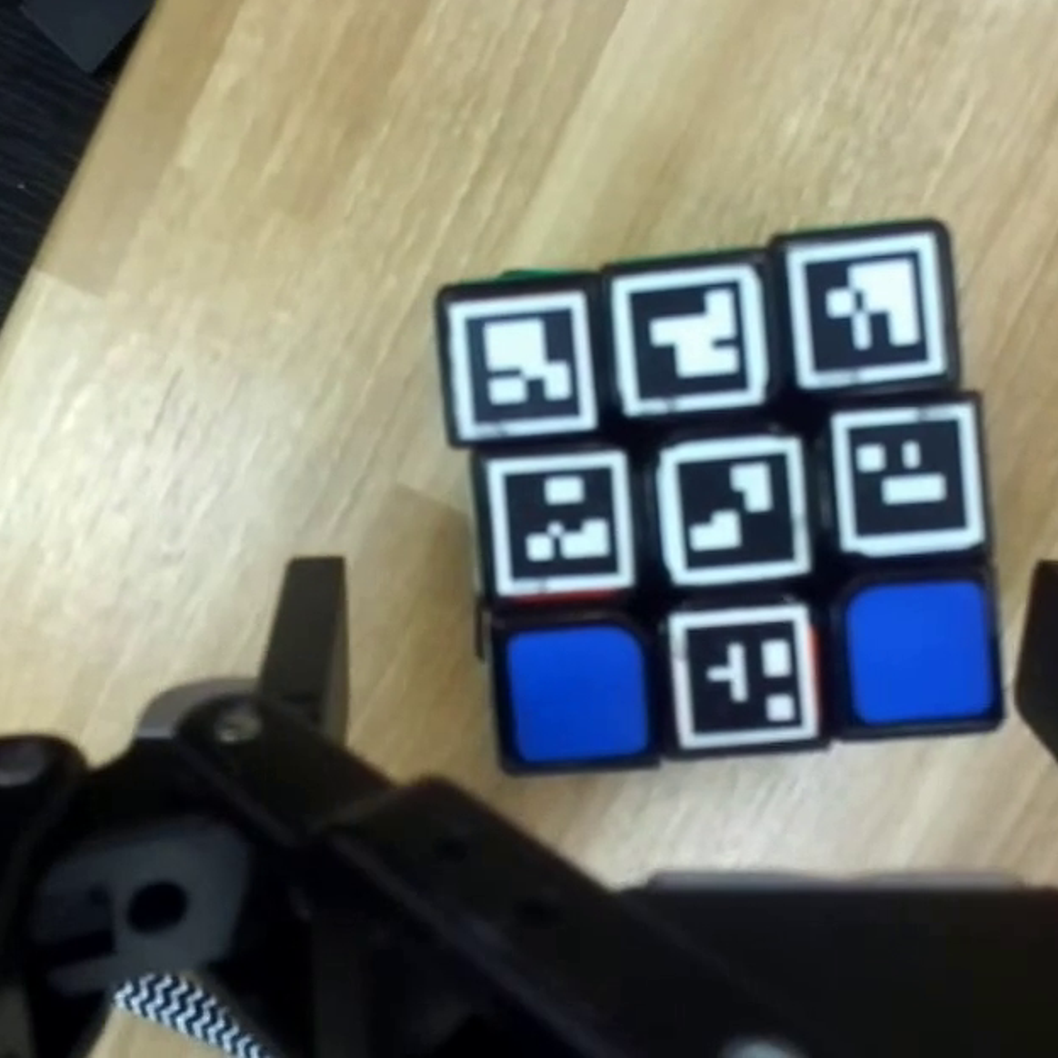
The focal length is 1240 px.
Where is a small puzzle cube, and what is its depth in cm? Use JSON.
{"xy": [709, 416], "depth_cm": 13.4}
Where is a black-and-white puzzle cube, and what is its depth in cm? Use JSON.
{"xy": [868, 275], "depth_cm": 12.9}
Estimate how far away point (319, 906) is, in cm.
9.5
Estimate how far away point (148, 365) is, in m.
0.20
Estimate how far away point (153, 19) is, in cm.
19.3
